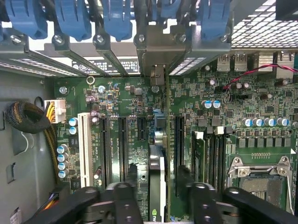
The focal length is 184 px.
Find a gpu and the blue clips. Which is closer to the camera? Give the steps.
Gpu: at (158, 154), depth: about 14.2 cm
Blue clips: at (75, 19), depth: about 7.6 cm
Depths: 7.6 < 14.2
Answer: blue clips
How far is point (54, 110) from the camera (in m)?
0.176
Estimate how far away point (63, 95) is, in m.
0.198
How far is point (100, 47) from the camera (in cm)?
9.2
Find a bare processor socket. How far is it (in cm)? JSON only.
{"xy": [258, 179], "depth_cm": 20.9}
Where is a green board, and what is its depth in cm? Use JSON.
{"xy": [129, 116], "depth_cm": 20.2}
